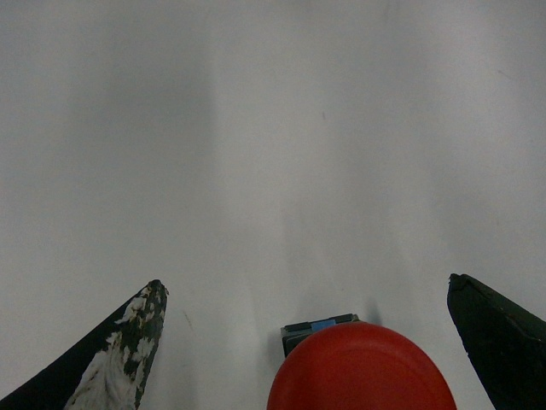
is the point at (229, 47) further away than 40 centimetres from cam Nope.
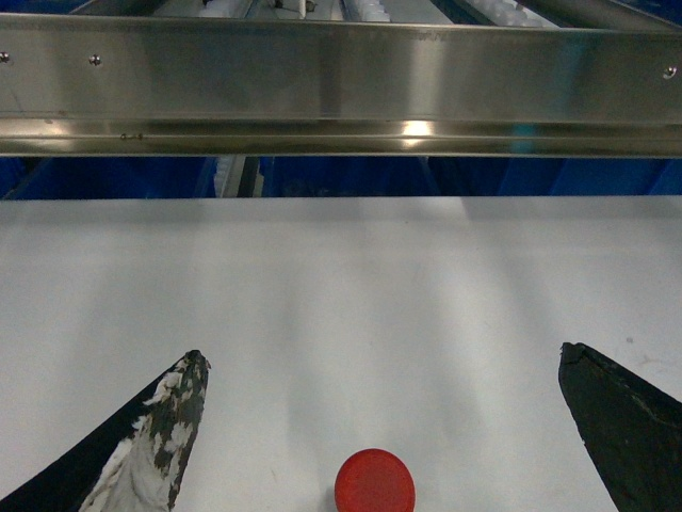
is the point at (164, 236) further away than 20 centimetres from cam Yep.
